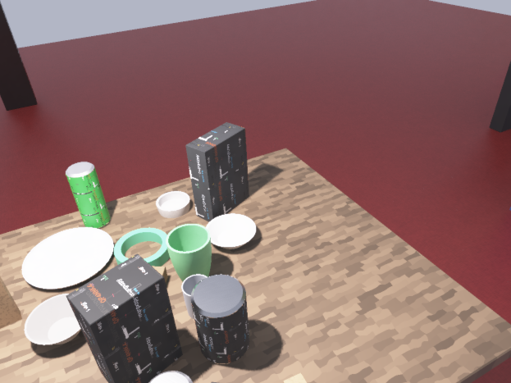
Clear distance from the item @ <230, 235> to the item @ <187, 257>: 3.3 cm
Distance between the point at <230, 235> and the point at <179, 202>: 16.4 cm
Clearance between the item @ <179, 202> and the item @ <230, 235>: 8.2 cm
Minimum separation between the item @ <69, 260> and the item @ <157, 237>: 0.6 cm
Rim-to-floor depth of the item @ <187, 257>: 8.5 cm
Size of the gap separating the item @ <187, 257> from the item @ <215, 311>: 7.5 cm
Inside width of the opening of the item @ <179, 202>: 6.2 cm
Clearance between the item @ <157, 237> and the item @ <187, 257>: 3.8 cm
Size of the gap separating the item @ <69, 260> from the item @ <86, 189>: 0.6 cm
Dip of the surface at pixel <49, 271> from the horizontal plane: 0 degrees
